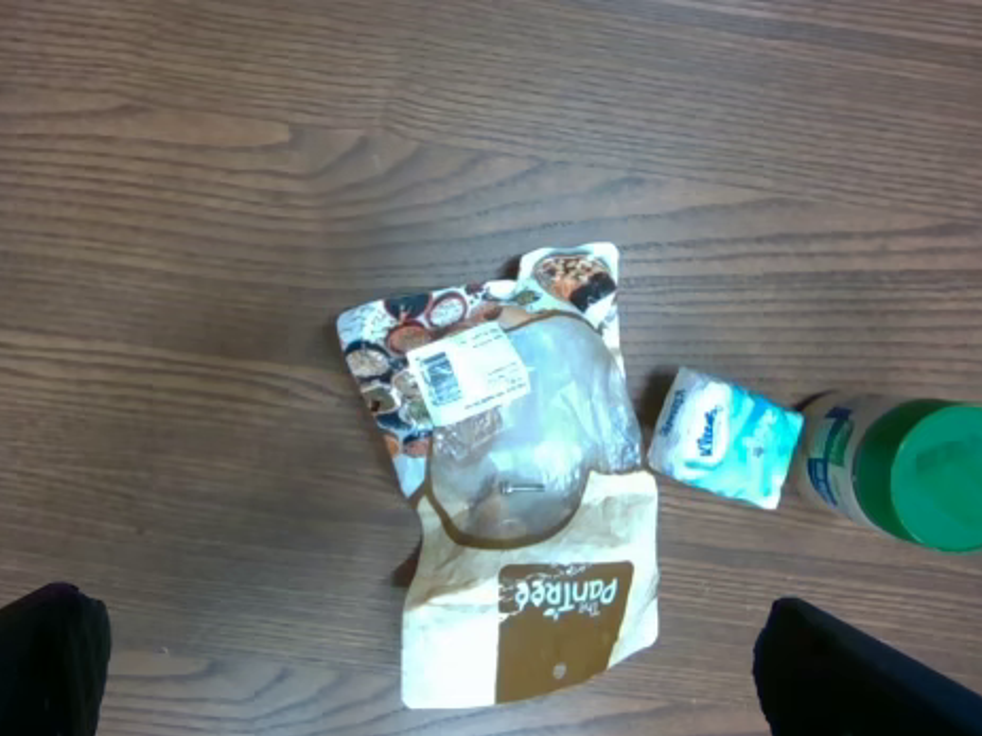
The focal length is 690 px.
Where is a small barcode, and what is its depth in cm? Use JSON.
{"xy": [446, 391], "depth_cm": 31.5}
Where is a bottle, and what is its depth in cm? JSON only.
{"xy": [917, 465], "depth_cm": 29.3}
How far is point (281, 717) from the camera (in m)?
0.372
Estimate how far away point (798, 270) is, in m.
0.371
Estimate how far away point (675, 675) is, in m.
0.381
